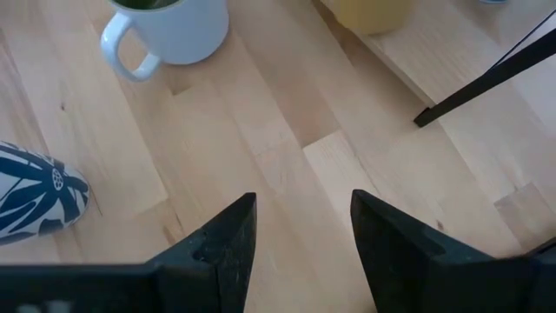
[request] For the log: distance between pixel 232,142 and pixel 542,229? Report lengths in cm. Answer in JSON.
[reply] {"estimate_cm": 31.7}
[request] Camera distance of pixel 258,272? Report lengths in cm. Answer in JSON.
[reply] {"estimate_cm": 26.9}
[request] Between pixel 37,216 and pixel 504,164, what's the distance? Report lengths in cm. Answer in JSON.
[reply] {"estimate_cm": 42.4}
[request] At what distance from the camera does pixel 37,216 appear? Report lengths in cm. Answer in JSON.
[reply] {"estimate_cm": 21.7}
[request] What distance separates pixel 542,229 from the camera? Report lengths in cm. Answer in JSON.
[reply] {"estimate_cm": 27.1}
